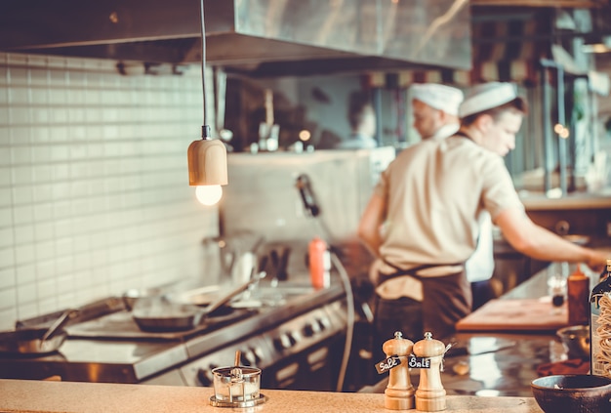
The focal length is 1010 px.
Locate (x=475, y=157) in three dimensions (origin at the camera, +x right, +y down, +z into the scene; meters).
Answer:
(0.74, -0.21, 4.36)

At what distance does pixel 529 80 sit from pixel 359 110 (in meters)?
2.28

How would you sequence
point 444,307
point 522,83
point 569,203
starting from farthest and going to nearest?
1. point 522,83
2. point 569,203
3. point 444,307

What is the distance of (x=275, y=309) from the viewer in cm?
454

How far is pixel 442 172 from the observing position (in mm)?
4422

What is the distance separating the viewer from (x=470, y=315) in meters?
4.08

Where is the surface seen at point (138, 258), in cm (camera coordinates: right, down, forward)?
(-81, 25, 488)

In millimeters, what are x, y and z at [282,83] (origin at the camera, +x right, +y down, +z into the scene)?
(-171, -918, 7504)

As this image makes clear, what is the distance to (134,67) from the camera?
4.84 m

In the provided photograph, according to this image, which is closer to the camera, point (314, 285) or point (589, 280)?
point (589, 280)

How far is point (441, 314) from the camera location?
4.43 metres

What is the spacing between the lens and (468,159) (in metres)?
4.37

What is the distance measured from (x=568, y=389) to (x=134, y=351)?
78.7 inches

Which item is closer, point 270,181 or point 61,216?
point 61,216

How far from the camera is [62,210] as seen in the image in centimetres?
434

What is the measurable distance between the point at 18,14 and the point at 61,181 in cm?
110

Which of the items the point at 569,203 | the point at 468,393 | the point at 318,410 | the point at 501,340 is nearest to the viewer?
the point at 318,410

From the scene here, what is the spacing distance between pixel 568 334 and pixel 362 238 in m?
1.67

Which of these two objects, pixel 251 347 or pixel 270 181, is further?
pixel 270 181

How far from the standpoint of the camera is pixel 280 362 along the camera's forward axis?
14.9 ft

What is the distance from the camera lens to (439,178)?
4.43 metres

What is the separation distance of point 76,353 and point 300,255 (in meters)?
2.11

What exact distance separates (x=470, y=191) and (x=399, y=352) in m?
2.13
